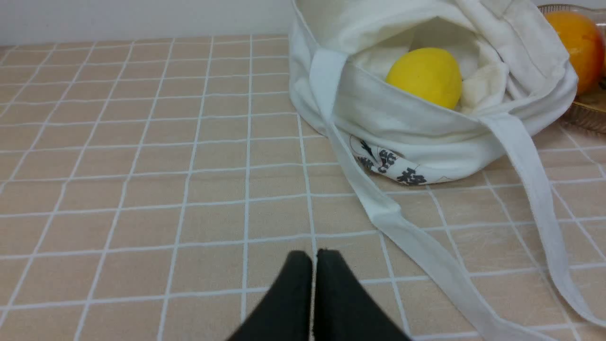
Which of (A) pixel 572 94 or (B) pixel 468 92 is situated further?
(B) pixel 468 92

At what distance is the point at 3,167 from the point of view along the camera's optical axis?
35.6cm

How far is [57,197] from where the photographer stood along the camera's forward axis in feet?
1.08

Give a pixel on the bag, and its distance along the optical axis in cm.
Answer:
(407,127), 30.9 cm

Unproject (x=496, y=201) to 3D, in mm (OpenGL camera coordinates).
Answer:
(144, -19, -323)

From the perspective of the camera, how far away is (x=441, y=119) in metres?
0.30

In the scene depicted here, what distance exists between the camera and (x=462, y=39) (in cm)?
41.1

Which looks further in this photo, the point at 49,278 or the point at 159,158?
the point at 159,158

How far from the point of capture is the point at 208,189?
33.5cm

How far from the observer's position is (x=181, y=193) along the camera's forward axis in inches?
13.07

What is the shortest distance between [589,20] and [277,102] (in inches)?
11.43

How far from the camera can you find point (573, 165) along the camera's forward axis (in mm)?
353

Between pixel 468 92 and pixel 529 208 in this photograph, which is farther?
pixel 468 92

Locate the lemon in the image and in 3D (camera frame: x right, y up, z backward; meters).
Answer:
[425, 75], at (0.098, 0.081, -0.348)

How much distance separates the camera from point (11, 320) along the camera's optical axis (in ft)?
0.83

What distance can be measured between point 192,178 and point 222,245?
0.07 m

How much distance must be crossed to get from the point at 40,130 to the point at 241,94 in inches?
7.39

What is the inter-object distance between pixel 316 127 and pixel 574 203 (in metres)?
0.21

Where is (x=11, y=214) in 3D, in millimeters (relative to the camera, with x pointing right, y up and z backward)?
(-217, -29, -317)
